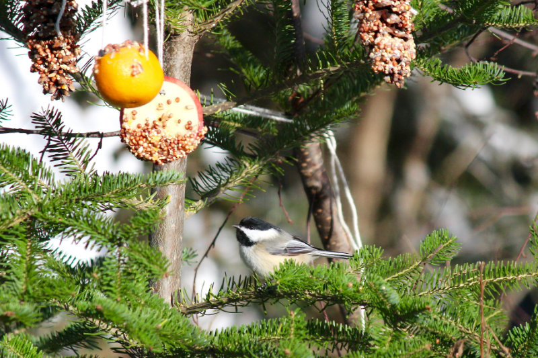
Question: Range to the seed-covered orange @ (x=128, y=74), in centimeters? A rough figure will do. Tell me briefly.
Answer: In this image, the depth of the seed-covered orange @ (x=128, y=74) is roughly 71 centimeters.

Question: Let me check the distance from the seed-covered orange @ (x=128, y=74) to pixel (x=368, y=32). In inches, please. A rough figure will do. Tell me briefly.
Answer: The distance of the seed-covered orange @ (x=128, y=74) from pixel (x=368, y=32) is about 10 inches.

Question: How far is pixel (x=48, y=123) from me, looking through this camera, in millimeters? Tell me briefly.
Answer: From the lens, pixel (x=48, y=123) is about 797 millimeters away.

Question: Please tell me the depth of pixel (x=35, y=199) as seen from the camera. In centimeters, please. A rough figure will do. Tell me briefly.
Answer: The range from the camera to pixel (x=35, y=199) is 68 centimeters.

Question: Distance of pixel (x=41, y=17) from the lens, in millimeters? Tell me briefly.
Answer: The camera is separated from pixel (x=41, y=17) by 764 millimeters.

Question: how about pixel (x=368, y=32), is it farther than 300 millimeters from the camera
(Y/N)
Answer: Y

